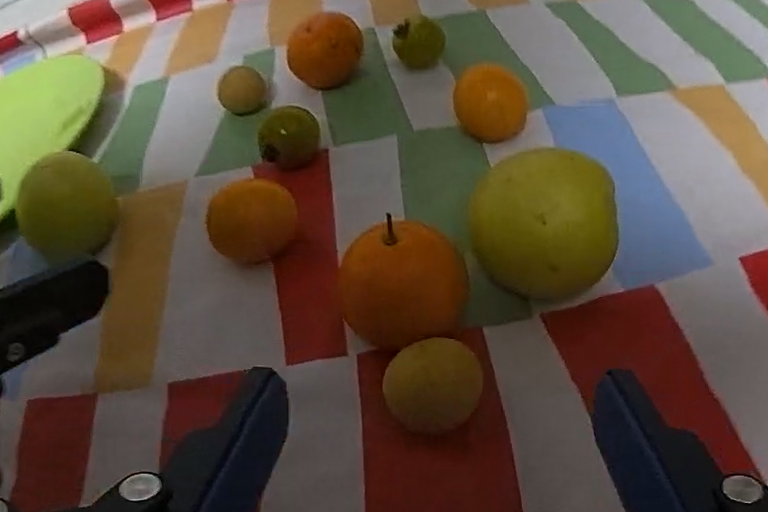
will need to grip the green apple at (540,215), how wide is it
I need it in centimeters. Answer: 4.4 centimeters
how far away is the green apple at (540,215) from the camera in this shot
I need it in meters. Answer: 0.159 meters
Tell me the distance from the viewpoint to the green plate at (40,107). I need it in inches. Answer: 12.3 inches
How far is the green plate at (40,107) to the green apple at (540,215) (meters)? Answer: 0.353 meters
